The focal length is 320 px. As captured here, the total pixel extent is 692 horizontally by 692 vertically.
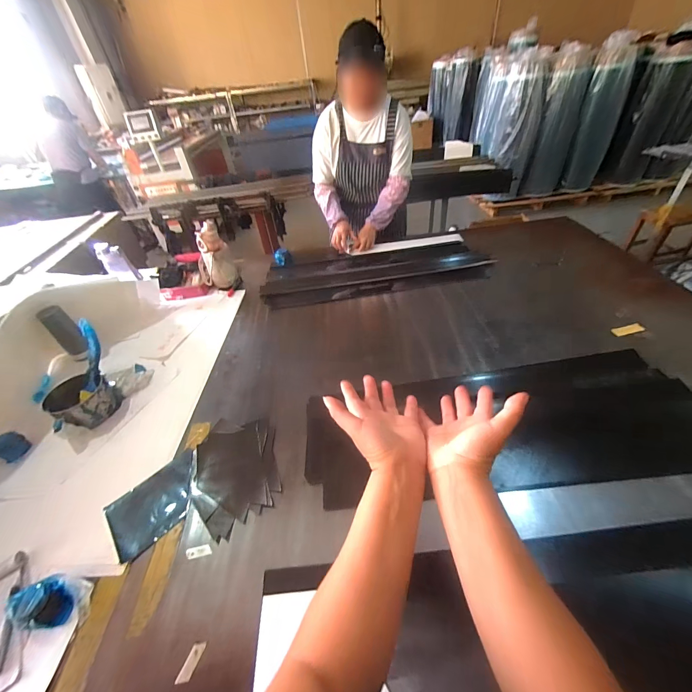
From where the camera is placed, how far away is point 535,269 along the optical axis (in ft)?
3.67

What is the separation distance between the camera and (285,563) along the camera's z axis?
56.5 cm

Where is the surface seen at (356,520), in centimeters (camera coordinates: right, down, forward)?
(1.1, 18.1, 32.8)

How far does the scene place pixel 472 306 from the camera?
3.229 feet

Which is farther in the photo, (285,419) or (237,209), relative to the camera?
(237,209)

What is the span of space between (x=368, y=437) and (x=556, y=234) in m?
1.24

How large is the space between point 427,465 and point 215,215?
2401mm

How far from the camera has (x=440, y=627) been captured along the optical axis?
1.512 feet

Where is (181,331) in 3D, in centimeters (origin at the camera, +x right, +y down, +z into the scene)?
(-58.5, -5.3, 112.1)

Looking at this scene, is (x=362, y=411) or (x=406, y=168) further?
(x=406, y=168)

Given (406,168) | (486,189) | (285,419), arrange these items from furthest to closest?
(486,189) → (406,168) → (285,419)

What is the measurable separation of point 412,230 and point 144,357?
2.19 m

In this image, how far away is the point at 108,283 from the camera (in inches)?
42.80

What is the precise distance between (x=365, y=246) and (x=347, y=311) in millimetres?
459

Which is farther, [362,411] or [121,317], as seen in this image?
[121,317]

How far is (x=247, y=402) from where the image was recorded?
0.84 m

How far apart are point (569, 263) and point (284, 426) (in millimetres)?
1100

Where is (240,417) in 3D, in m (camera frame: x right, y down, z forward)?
(-0.262, 0.177, 0.787)

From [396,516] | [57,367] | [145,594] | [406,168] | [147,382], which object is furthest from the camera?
[406,168]

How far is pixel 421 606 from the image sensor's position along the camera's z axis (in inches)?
18.71

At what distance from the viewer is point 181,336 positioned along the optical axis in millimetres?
1113

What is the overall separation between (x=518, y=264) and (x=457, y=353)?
1.711ft

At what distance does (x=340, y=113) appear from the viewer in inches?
49.68
